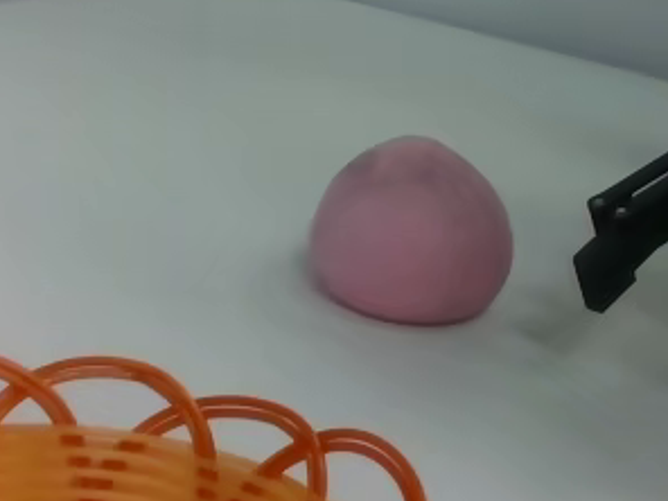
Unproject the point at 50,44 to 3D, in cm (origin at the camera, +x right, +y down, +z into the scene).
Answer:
(-12.9, -9.4, 62.1)

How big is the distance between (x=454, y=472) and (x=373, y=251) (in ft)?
0.270

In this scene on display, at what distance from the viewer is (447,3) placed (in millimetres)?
792

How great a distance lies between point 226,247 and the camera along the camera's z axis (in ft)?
1.428

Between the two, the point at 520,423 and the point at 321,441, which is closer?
the point at 321,441

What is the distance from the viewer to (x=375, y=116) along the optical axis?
1.970ft

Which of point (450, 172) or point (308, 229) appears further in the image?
point (308, 229)

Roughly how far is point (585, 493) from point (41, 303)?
0.154m

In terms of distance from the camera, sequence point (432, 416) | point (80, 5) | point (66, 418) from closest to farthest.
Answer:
point (66, 418) → point (432, 416) → point (80, 5)

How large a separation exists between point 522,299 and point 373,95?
8.63 inches

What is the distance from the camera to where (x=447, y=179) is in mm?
394

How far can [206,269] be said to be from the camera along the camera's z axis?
0.416m

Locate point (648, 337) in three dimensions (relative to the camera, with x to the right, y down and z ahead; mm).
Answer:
(96, 26, 424)

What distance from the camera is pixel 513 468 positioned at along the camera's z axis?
33.7cm

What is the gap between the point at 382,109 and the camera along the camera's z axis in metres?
0.610

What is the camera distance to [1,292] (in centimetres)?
38.0

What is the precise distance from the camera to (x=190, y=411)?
279 millimetres

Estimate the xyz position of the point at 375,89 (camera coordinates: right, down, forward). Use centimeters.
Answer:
(2.0, -7.6, 64.0)

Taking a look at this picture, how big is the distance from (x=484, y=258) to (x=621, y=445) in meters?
0.068

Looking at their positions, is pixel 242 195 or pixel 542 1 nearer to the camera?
pixel 242 195

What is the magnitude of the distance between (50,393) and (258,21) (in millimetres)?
477

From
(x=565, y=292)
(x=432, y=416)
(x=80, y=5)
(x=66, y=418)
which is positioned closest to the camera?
(x=66, y=418)

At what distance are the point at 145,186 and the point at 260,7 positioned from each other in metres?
0.311
